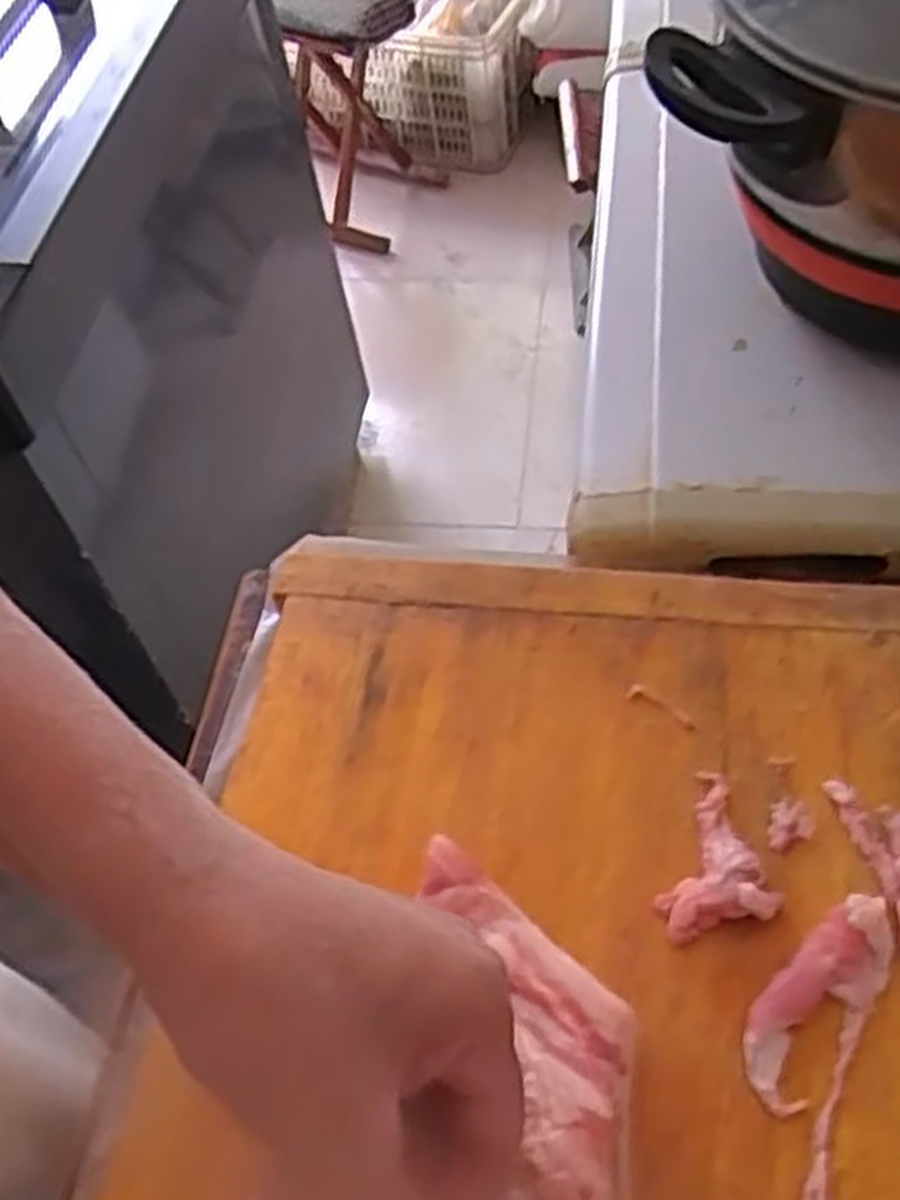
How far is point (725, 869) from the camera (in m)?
0.463
